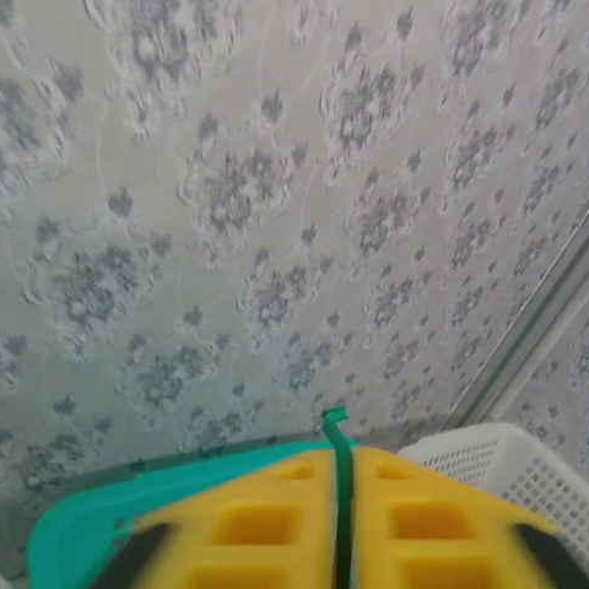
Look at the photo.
gripper tip distance to the teal plastic basket seen at <82, 530>	24.8 cm
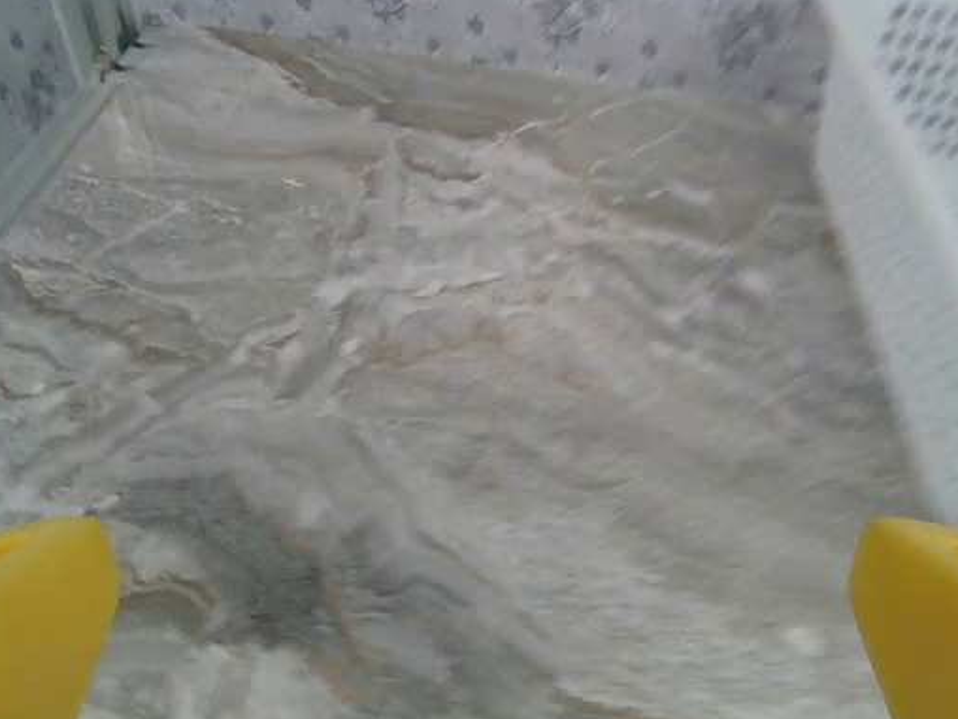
gripper tip distance to the white basket seen at <941, 138>	44.2 cm
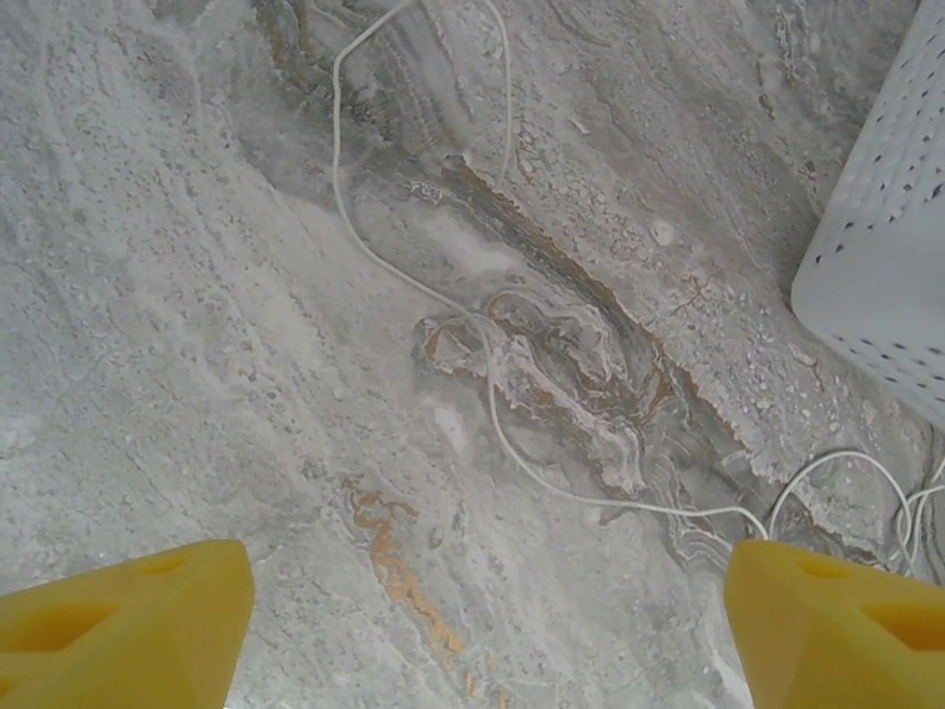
gripper tip distance to the white perforated plastic basket seen at <867, 291>	17.1 cm
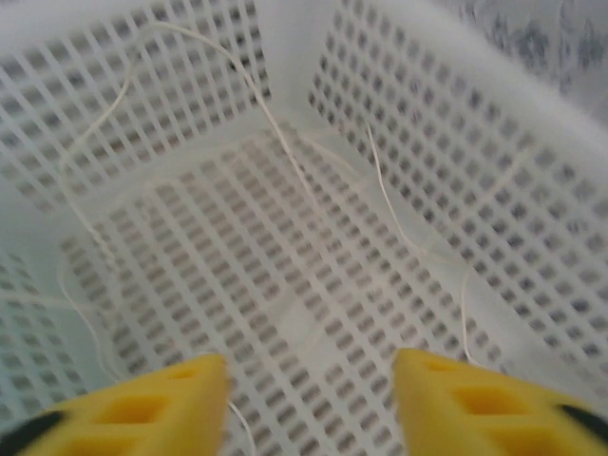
gripper tip distance to the white slotted plastic basket seen at <307, 290>	12.3 cm
